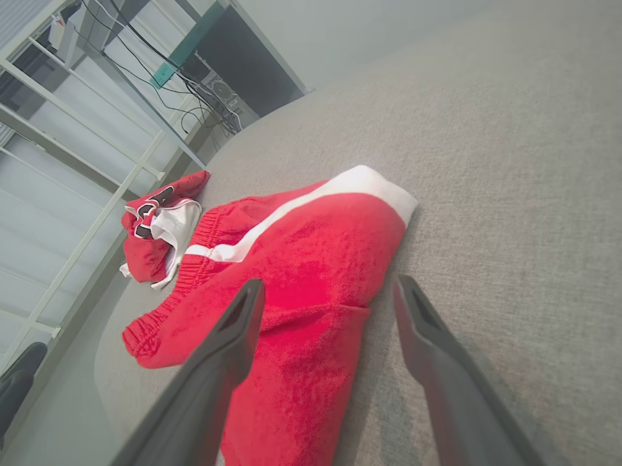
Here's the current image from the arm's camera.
Comparing how far the spot at pixel (140, 162) and the spot at pixel (296, 276) are from the camera, the farther is the spot at pixel (140, 162).
The distance between the camera and the spot at pixel (525, 56) comes out to 19.6 centimeters.
In this image, the depth of the spot at pixel (359, 407) is roughly 13.7 centimeters.
The spot at pixel (296, 276) and the spot at pixel (359, 407) sit about 6.3 centimeters from each other.
Out of the spot at pixel (611, 246) and the spot at pixel (87, 129), the one further from the camera is the spot at pixel (87, 129).
The real-world distance between the spot at pixel (611, 246) and the spot at pixel (525, 56) is approximately 15.2 centimeters.
The z-distance from the camera to the spot at pixel (284, 225) is 16.4 centimeters.
The direct distance between the spot at pixel (284, 225) and the spot at pixel (140, 162) works out to 173.3 centimeters.
